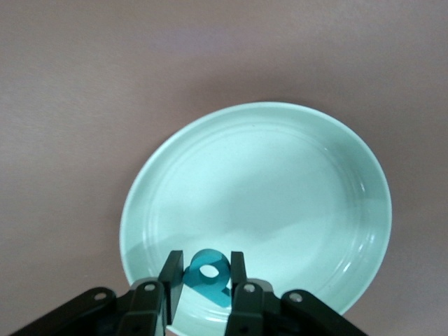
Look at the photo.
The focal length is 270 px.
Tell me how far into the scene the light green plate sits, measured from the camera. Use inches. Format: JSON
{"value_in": 8.2}
